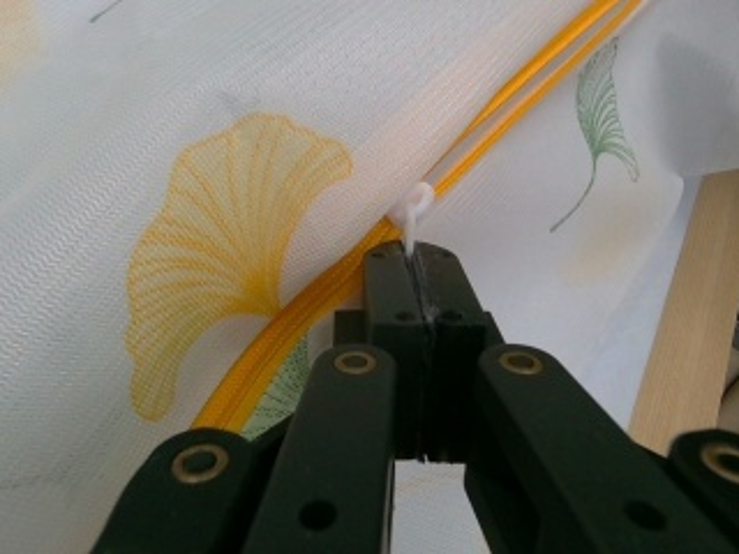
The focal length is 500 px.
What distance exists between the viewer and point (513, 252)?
0.535 feet

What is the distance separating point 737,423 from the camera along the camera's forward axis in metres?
0.269

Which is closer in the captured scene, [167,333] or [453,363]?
[453,363]

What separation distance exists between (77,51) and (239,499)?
114 millimetres

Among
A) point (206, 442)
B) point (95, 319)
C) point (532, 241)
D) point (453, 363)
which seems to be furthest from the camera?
point (532, 241)

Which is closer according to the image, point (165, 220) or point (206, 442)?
point (206, 442)

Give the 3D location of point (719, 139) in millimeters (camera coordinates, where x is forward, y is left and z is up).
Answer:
(193, -133, 52)

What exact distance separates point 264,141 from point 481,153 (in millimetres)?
66

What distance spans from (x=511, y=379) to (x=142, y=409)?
0.264ft

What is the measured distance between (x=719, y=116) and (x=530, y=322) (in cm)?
11.2

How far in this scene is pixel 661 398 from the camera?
0.210 meters

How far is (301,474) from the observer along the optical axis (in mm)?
53

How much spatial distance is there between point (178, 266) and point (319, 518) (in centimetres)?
7.8

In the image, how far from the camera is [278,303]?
0.124 m

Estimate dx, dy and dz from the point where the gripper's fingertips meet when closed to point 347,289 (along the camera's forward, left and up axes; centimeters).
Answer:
(0.7, 1.2, -0.1)

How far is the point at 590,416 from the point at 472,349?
0.076 ft

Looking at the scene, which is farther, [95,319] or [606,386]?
[606,386]

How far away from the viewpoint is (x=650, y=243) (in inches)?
7.81

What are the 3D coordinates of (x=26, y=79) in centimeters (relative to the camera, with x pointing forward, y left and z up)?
(11.0, 7.7, 4.4)

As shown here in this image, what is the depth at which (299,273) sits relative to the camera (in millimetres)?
125

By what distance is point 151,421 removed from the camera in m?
0.108

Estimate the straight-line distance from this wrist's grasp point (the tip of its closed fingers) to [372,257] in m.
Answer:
0.009

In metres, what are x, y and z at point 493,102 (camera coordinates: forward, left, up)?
(0.149, -0.036, 0.051)

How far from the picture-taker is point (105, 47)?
0.391 feet

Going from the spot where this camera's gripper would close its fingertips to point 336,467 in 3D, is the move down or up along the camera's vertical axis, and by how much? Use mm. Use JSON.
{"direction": "down", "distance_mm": 19}

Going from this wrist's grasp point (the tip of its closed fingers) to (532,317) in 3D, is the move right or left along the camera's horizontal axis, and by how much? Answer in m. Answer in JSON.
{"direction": "right", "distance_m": 0.045}

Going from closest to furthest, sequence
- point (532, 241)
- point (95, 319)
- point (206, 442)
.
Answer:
point (206, 442)
point (95, 319)
point (532, 241)
